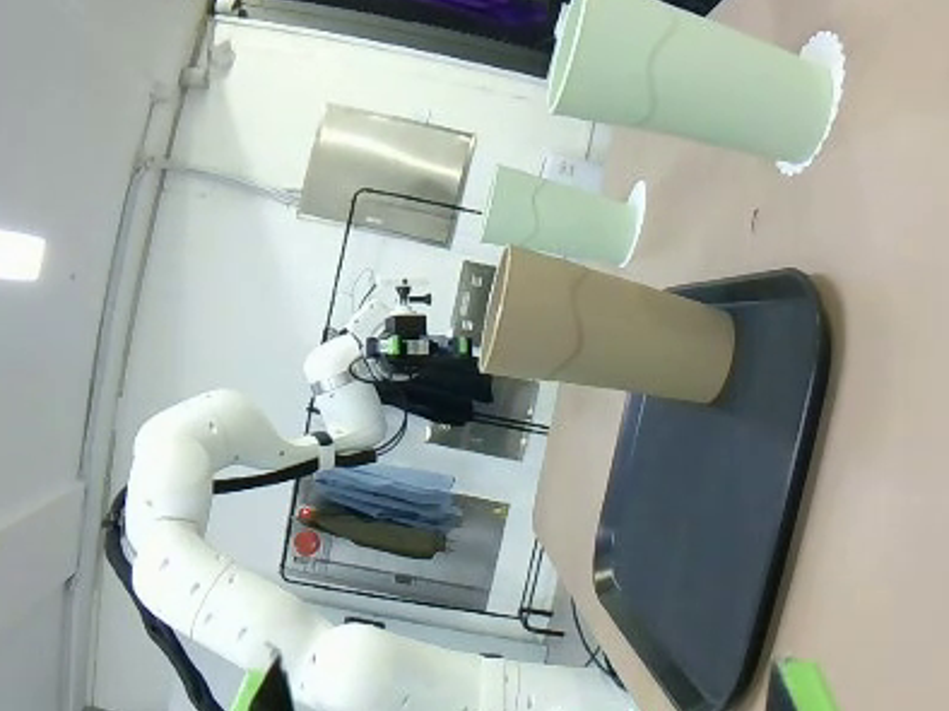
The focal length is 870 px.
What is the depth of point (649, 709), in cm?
58.2
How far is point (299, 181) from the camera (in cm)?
416.8
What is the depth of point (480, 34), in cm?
424.1
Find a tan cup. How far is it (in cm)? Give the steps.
Pixel: (569, 321)
Edge pixels: (602, 387), (617, 277)
Size in pixels = sqrt((617 - 602)^2 + (387 - 277)^2) = 111 px
Physical size ≈ 7.1 cm
Distance = focal length * physical size / size in pixels = 870 * 7.1 / 111 = 55.6 cm
